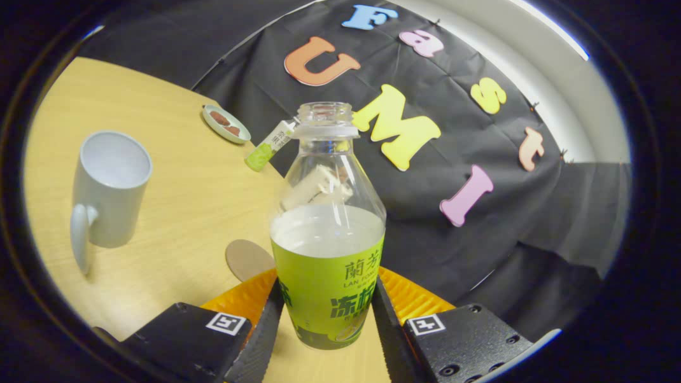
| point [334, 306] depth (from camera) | 9.4cm. |
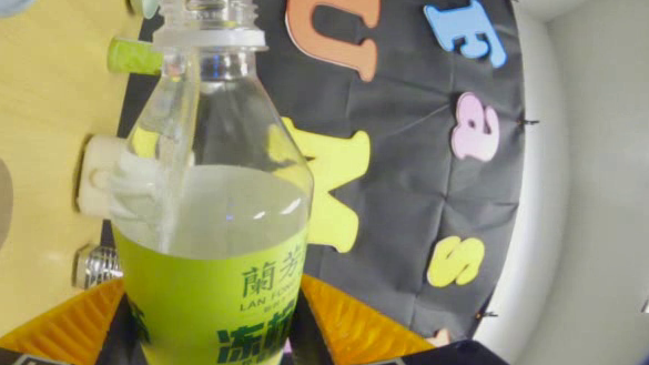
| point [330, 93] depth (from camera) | 82.8cm. |
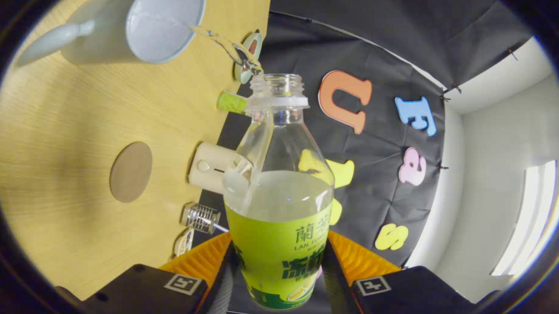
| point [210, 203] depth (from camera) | 72.0cm. |
